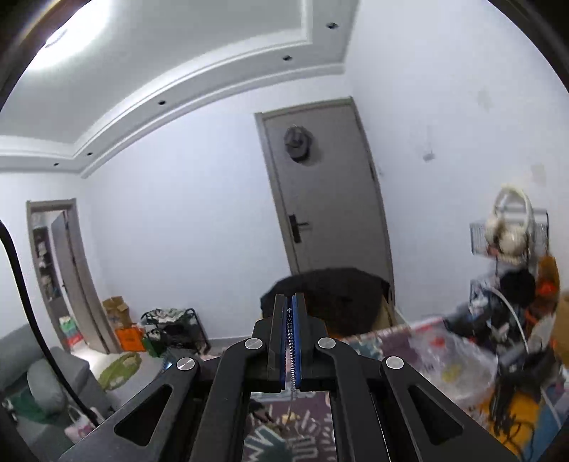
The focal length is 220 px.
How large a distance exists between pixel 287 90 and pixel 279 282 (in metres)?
1.708

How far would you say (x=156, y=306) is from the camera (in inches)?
79.63

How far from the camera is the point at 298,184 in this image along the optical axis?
1750 millimetres

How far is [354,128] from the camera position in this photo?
1644 mm

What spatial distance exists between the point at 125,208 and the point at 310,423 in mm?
2488

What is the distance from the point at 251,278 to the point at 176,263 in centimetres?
76.3

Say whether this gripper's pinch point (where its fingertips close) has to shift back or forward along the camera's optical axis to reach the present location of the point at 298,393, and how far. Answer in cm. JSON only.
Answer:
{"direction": "forward", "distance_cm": 33.1}

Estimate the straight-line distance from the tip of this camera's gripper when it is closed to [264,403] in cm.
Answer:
47.9

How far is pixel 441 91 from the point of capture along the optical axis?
56.7 centimetres

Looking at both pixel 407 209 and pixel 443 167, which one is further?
pixel 407 209

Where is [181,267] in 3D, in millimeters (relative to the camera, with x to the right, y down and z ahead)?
(-1028, 218, 1930)

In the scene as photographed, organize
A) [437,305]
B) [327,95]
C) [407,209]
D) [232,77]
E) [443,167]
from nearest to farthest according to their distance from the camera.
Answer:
1. [443,167]
2. [437,305]
3. [407,209]
4. [232,77]
5. [327,95]

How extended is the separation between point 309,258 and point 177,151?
1594 millimetres

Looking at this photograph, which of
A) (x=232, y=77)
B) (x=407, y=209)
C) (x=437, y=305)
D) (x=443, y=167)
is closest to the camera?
(x=443, y=167)

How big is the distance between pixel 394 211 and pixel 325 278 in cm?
100.4

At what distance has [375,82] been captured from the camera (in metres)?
1.085

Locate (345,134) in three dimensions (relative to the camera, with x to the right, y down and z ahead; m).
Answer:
(0.493, -0.940, 1.658)

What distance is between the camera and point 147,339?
1.894 meters

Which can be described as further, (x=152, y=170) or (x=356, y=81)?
(x=152, y=170)

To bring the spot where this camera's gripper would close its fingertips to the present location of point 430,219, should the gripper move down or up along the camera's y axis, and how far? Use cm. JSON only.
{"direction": "up", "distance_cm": 17.5}

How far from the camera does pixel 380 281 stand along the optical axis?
81.6 cm

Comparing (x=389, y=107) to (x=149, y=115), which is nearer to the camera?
(x=389, y=107)

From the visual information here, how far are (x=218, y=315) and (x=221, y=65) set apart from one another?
2.244 m

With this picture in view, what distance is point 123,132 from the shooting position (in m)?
1.599

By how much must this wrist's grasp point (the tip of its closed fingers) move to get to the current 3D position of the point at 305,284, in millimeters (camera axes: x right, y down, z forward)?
(68, 121, 737)

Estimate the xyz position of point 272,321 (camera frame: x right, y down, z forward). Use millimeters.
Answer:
(-7, 35, 96)

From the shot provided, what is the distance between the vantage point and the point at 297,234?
181.8cm
